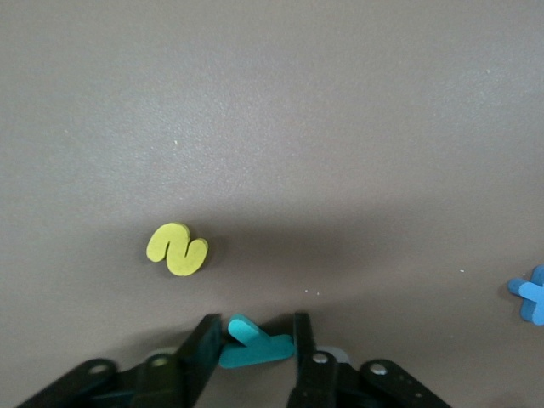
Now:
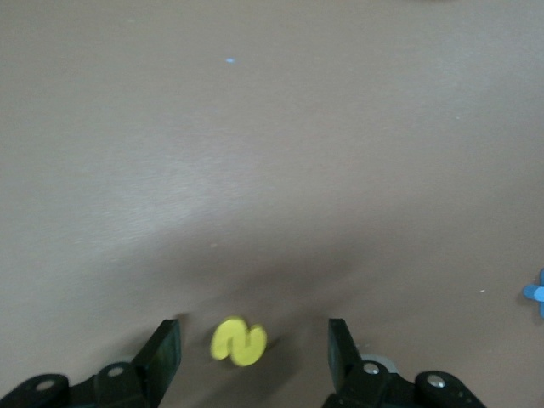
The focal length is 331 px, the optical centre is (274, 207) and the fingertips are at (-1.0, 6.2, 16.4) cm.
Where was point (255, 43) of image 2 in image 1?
out of view
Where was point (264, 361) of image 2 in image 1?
[202, 279]
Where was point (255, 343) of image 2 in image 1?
[194, 255]
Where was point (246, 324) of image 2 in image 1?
[188, 233]
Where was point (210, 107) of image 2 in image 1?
out of view
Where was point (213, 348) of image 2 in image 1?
[150, 247]
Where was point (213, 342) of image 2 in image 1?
[151, 242]
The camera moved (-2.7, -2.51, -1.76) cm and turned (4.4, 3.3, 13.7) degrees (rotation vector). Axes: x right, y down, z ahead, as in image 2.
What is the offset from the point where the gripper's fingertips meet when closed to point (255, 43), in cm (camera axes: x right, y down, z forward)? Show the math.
Match in image 1: out of view, so can't triangulate
Estimated depth: about 17.6 cm
Right of the camera = (x - centre x) * depth / focal length = (255 - 274) * 17.6 / 331 = -1.0 cm
Down from the camera = (y - centre y) * depth / focal length = (43 - 207) * 17.6 / 331 = -8.7 cm
From the fingertips = (right, down, depth) - fingertips = (-1.0, -8.7, 17.6) - (-1.0, 6.2, 16.4) = (0.0, -14.9, 1.2) cm
Between the fingers? no
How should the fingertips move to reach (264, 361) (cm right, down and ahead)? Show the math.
Match in image 1: (202, 279)
Lens distortion: small
Without the rotation = (202, 279) rotated by (-4.4, -3.3, -13.7) degrees = (203, 325)
Parallax in x = 203 - 264 = -61 px
Pixels from centre = 203 - 274 = -71 px
Depth = (focal length * move right - pixels from centre * move ahead) / parallax = (331 * (-2.7) - (-71) * (-1.76)) / (-61) = (-893.7 - 124.96) / (-61) = -1018.66 / (-61) = 16.7 cm
Right of the camera = (x - centre x) * depth / focal length = (264 - 274) * 16.7 / 331 = -0.5 cm
Down from the camera = (y - centre y) * depth / focal length = (361 - 207) * 16.7 / 331 = 7.8 cm
From the fingertips = (right, down, depth) - fingertips = (-0.5, 7.8, 16.7) - (-1.0, 6.2, 16.4) = (0.5, 1.6, 0.3) cm
Between the fingers? maybe
